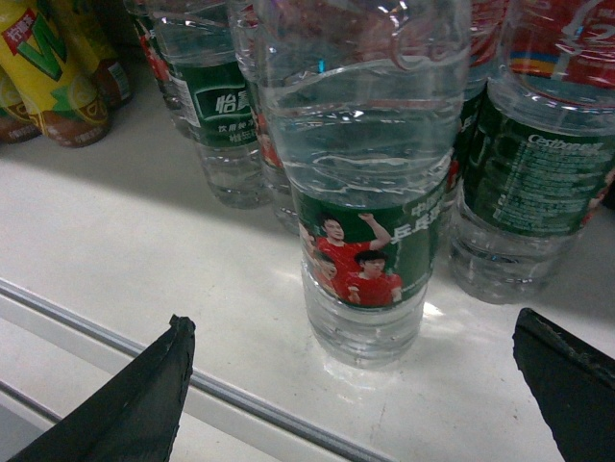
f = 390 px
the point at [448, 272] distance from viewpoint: 10 inches
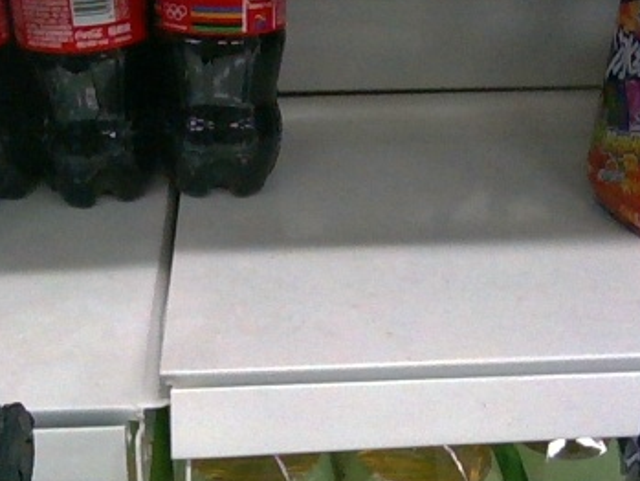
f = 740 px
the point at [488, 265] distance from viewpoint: 16 inches
